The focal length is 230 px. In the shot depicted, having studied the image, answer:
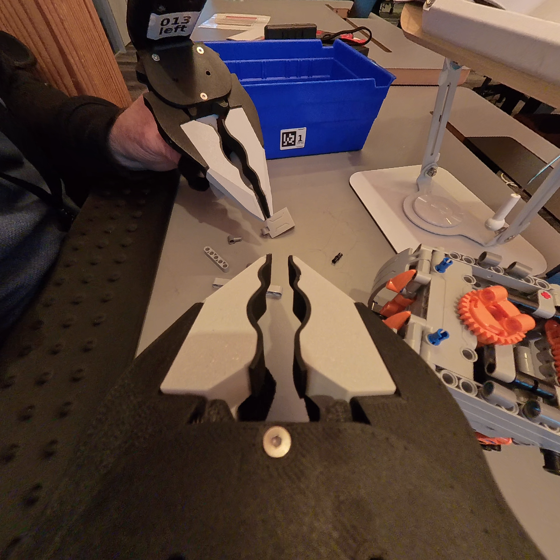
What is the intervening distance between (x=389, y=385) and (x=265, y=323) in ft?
0.54

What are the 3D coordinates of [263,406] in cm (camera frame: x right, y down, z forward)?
(-1.3, 9.8, 18.2)

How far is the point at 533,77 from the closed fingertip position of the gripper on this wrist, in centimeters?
21.6

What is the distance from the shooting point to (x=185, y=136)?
196mm

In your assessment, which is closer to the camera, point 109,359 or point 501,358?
point 501,358

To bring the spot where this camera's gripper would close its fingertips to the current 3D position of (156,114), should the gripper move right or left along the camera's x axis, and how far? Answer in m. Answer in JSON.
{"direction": "left", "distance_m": 0.100}

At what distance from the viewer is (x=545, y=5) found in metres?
0.16

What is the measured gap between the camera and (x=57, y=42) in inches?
16.75

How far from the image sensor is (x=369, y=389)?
0.06m

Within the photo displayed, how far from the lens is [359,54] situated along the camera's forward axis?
386mm

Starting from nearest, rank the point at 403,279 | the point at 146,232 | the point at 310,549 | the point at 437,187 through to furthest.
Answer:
the point at 310,549, the point at 403,279, the point at 146,232, the point at 437,187

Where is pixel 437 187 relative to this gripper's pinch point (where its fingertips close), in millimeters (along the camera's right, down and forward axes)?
(227, -120, 188)

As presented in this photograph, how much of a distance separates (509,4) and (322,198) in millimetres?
211

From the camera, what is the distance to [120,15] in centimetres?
326.3

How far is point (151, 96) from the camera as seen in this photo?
0.620 feet

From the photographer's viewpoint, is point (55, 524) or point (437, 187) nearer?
point (55, 524)

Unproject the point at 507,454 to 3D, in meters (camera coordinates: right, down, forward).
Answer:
(0.163, 0.125, 0.169)

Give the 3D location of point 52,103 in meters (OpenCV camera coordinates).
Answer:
(-0.251, -0.194, 0.259)

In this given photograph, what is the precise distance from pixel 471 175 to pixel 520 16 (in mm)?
261

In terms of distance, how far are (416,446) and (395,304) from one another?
13.0 centimetres

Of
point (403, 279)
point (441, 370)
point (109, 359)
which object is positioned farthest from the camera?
point (109, 359)

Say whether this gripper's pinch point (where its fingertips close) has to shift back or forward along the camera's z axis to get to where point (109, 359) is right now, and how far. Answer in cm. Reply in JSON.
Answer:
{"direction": "forward", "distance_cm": 2.9}

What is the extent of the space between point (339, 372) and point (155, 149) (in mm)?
269

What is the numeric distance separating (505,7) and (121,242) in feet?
1.23

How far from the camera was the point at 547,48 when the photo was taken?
0.15m

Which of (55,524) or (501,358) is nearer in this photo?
(55,524)

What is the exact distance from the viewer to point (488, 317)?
4.50 inches
